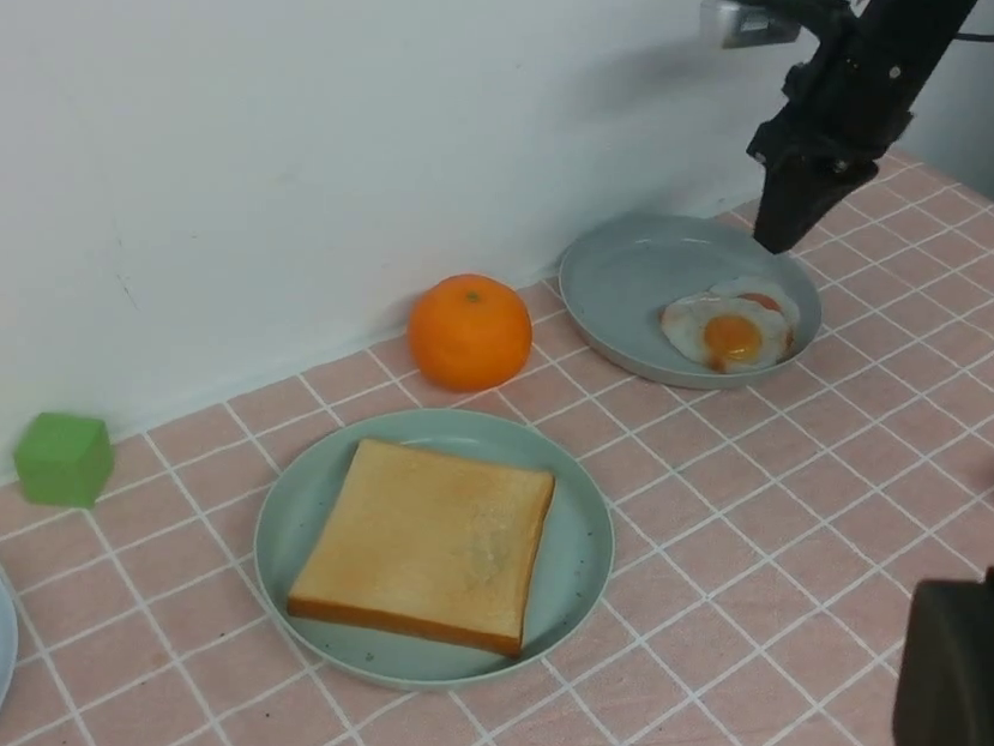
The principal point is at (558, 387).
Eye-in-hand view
In the camera's frame, with x right, y down, z forward, what is the (x, y, z) position of the toast slice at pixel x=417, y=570 in millimeters? (-73, 93, 548)
